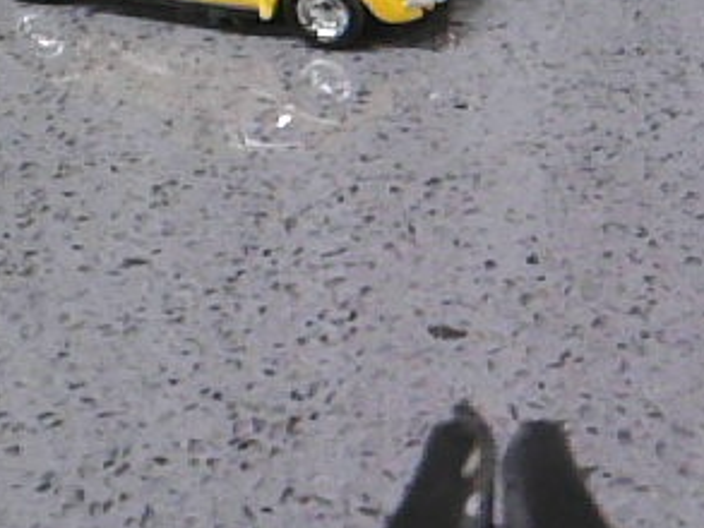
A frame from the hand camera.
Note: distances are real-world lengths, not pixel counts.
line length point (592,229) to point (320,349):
2 inches.
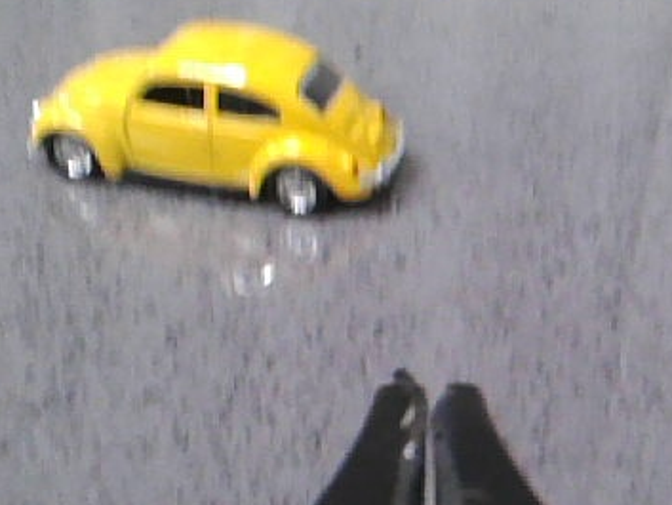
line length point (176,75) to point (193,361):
3 inches.
